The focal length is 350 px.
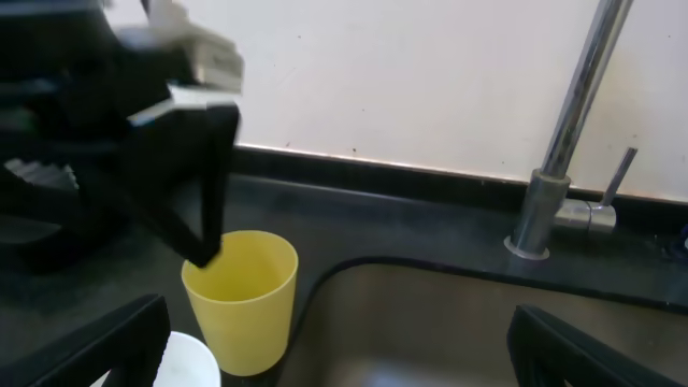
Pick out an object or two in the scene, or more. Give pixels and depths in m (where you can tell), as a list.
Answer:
- yellow cup (242, 296)
- faucet (559, 161): 0.340 m

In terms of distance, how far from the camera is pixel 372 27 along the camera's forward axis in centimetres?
42.0

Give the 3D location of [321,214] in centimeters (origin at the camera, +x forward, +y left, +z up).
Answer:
(44.1, 2.5, -2.2)

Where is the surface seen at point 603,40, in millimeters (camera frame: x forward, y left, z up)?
(297, -222, 133)

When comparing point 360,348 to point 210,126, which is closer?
point 210,126

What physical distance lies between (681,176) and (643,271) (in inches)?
5.81

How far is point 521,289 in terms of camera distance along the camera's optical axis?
1.117 feet

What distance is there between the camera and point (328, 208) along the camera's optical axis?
45.8 cm

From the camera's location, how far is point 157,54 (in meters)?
0.140

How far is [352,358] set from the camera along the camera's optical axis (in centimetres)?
27.2

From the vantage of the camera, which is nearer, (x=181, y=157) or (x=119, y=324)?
(x=119, y=324)

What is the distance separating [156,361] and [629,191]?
537 millimetres

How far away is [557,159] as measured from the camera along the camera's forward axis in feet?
1.117

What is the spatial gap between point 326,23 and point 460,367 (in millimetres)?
394

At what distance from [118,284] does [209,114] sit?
0.247 metres

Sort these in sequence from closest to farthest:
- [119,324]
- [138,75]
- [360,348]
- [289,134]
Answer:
[119,324] → [138,75] → [360,348] → [289,134]

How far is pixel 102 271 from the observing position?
0.338 meters

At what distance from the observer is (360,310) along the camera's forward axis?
313mm
